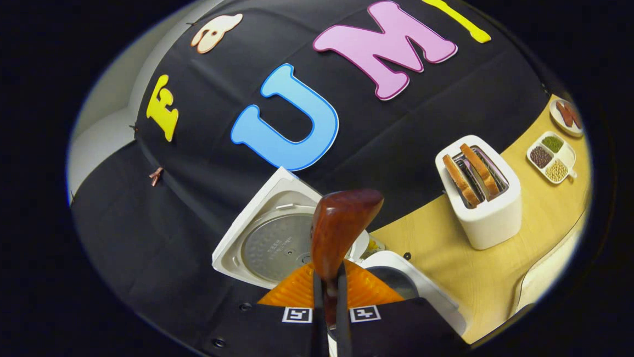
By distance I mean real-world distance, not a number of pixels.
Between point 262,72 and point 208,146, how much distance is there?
34.3 centimetres

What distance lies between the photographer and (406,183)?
1.781 ft

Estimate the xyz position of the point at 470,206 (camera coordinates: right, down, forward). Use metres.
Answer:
(0.251, 0.052, 0.205)

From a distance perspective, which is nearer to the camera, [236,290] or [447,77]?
[447,77]

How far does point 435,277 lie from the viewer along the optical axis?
275 millimetres

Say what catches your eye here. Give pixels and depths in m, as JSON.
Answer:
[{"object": "wooden spoon", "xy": [338, 232], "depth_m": 0.083}]

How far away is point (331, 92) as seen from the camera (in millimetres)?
438

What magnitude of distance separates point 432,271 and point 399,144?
41.0 centimetres

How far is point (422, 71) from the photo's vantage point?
333mm

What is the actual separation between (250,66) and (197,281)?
1.23 metres

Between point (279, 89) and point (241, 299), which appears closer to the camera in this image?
point (279, 89)

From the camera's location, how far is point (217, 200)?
0.61 metres

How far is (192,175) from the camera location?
0.58m

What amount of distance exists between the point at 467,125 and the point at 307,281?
0.61m

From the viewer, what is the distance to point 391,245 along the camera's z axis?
1.585ft

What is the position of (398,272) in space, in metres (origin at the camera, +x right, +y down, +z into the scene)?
(0.129, 0.171, 0.223)

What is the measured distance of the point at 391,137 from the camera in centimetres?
47.0

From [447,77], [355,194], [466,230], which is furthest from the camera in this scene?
[447,77]
